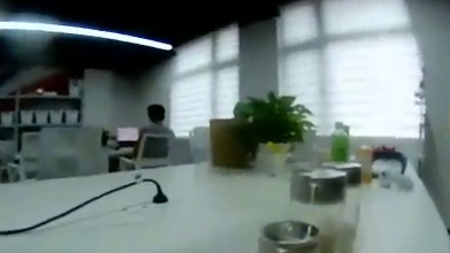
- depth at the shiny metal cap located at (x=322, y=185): 20.3 cm.
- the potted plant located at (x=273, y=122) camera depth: 106.3 cm.
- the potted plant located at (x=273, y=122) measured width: 31.6 cm.
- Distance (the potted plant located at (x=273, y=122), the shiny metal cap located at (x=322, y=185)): 88.3 cm.
